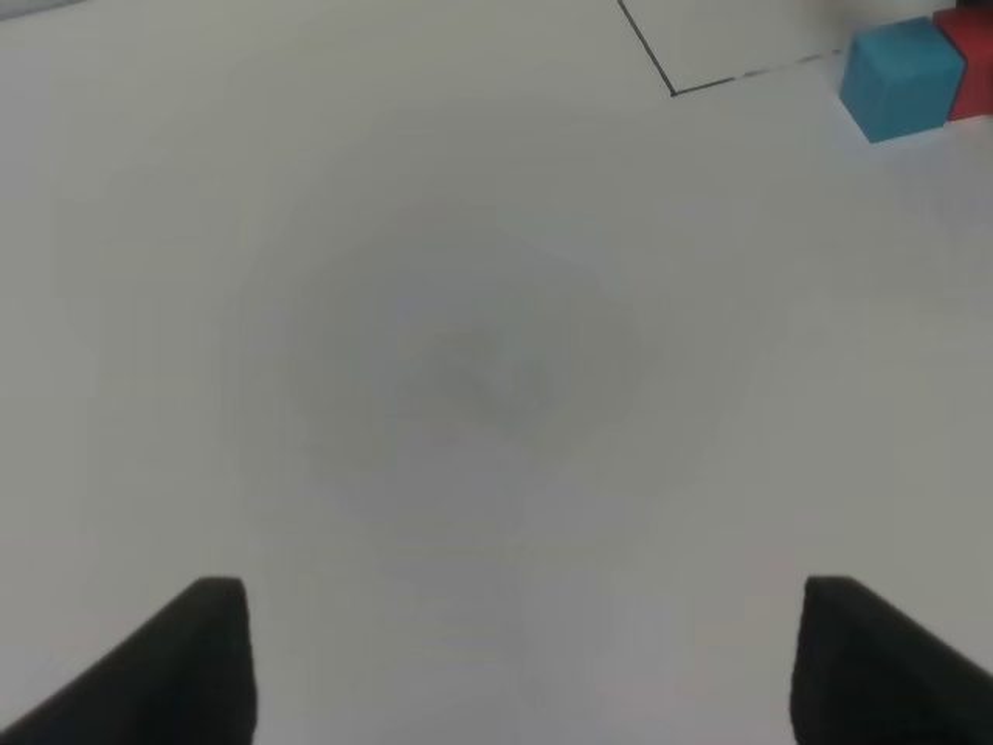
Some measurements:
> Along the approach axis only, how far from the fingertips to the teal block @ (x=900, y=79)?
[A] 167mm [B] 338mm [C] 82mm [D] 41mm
[B] 338mm
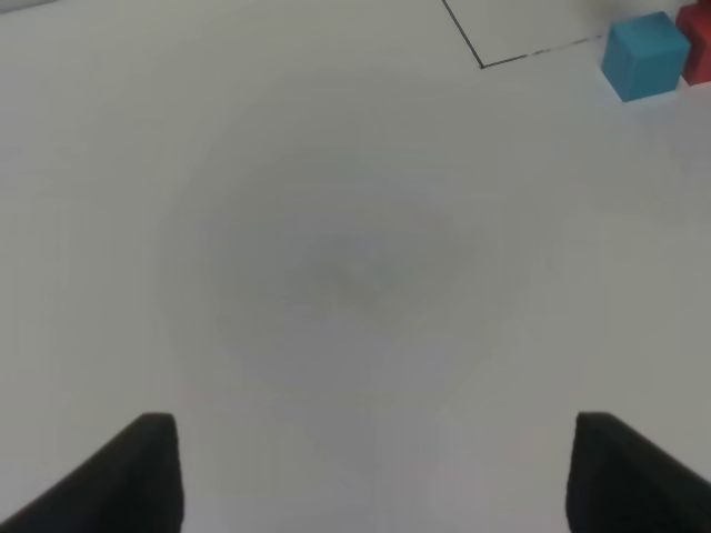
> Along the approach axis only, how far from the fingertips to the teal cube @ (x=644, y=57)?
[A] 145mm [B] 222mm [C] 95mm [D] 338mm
[D] 338mm
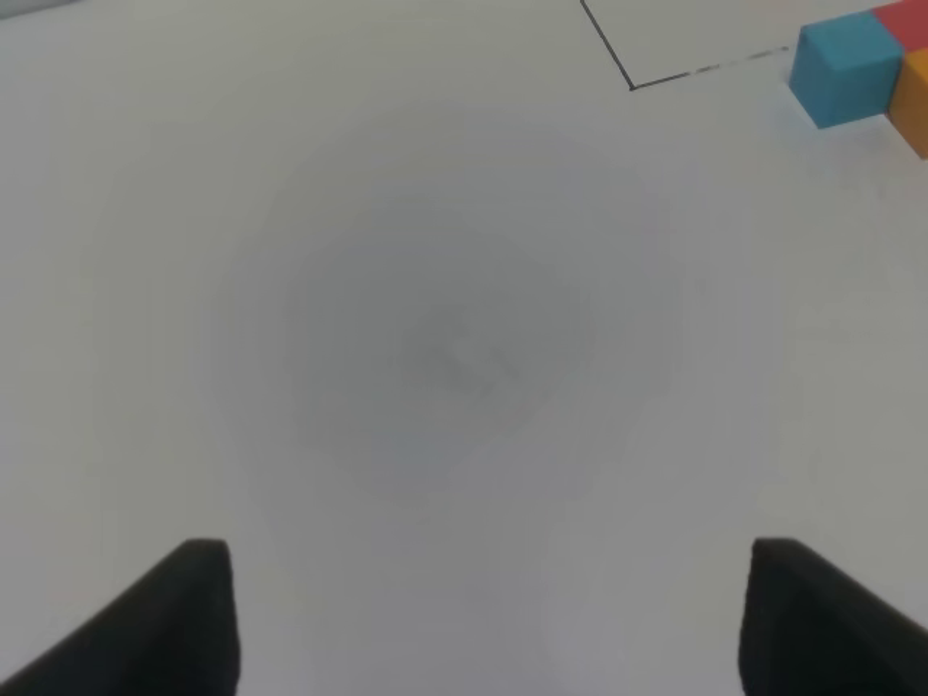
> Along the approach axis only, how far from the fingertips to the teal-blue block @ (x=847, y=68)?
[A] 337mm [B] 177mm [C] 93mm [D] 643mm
[A] 337mm
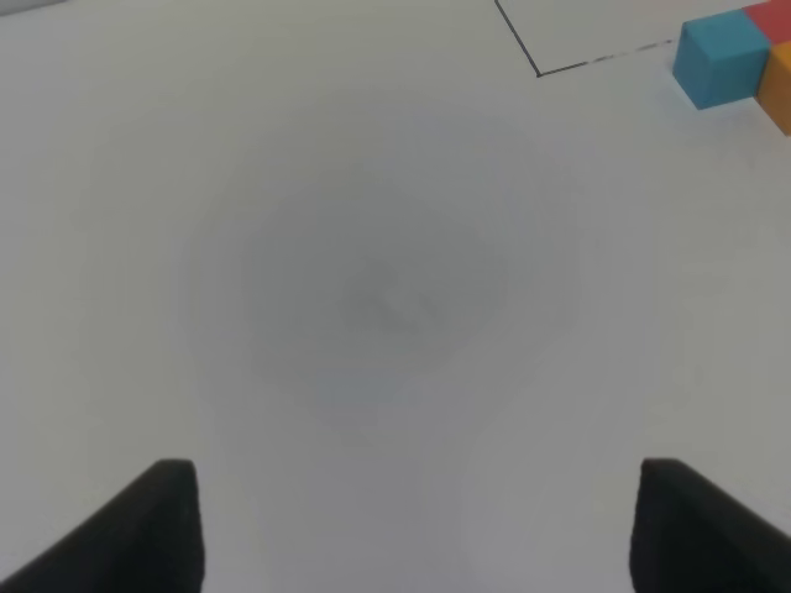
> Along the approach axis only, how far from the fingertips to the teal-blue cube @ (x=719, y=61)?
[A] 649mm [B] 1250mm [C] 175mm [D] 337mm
[D] 337mm
